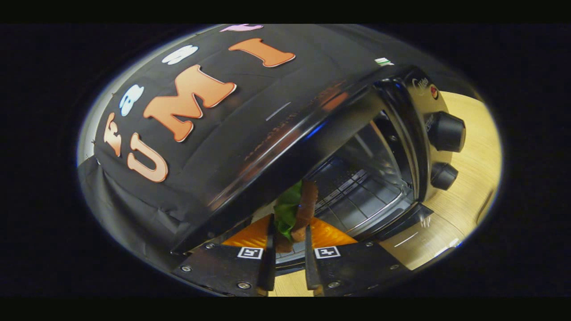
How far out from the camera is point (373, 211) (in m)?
0.153

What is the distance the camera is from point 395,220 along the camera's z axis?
122mm

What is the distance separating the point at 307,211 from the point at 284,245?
0.044m

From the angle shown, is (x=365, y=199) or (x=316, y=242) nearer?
(x=316, y=242)

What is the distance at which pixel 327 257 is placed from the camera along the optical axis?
0.203ft

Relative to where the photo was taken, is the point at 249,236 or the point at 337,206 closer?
the point at 249,236

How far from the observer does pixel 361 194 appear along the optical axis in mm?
183

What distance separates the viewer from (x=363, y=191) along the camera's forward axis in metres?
0.184

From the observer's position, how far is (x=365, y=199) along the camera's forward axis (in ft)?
0.573

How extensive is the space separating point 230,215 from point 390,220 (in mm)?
162

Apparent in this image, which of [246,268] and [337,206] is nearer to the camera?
[246,268]

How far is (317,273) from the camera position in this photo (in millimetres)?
50

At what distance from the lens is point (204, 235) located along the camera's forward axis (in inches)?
3.62

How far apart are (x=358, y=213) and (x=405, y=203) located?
6.5 centimetres

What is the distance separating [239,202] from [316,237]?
6.0 cm

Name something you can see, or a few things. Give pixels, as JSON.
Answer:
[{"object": "wooden tabletop", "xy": [473, 147]}, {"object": "toaster oven", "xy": [379, 147]}, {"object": "food", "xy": [298, 209]}]

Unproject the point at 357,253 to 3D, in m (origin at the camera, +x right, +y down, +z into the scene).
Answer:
(0.037, 0.055, 0.060)

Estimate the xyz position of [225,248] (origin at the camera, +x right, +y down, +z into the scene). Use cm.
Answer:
(-3.7, 5.5, 6.7)
